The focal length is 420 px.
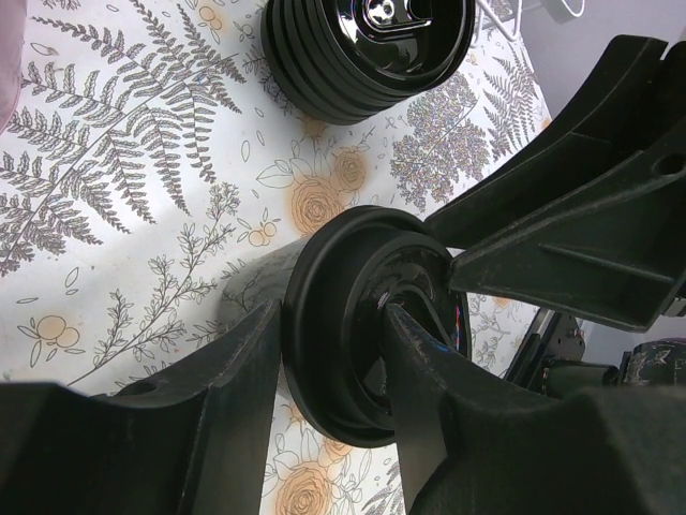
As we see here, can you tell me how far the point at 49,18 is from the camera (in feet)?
0.593

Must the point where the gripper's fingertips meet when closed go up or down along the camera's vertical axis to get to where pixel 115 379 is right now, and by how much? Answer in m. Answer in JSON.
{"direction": "down", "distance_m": 0.035}

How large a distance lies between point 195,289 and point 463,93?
304 millimetres

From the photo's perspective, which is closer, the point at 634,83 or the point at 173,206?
the point at 634,83

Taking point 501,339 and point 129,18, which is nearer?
point 129,18

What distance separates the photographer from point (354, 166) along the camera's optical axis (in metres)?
0.288

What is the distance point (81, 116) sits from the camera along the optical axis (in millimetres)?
186

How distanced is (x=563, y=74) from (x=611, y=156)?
1.288 feet

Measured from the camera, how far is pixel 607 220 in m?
0.152

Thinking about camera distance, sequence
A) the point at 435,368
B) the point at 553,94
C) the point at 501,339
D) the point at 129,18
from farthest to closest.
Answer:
the point at 553,94 → the point at 501,339 → the point at 129,18 → the point at 435,368

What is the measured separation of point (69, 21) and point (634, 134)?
9.85 inches

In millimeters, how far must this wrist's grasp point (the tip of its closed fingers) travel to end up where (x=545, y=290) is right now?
86

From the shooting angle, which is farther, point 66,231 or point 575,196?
point 66,231

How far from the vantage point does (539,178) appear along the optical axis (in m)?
0.183

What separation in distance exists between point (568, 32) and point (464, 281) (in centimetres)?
46.2

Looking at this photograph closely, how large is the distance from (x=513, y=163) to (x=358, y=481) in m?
0.212

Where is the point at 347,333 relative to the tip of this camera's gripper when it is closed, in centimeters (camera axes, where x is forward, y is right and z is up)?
(-2.0, 0.5, -0.4)

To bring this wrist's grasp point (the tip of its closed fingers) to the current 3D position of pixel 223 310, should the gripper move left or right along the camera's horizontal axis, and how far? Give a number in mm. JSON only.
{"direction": "left", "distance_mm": 57}

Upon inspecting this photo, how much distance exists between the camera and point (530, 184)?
0.184 metres

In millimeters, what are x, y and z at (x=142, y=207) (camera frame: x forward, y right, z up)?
(199, -92, 26)

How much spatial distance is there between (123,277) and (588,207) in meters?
0.193

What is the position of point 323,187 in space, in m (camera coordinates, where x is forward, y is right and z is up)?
(0.270, -0.007, 0.047)

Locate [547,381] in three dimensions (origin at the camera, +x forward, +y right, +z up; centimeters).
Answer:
(41.3, 21.1, -11.9)

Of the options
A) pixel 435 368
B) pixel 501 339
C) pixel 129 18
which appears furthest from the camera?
pixel 501 339

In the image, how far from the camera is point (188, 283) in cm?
21.0

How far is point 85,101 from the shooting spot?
0.613ft

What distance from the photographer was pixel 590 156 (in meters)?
0.180
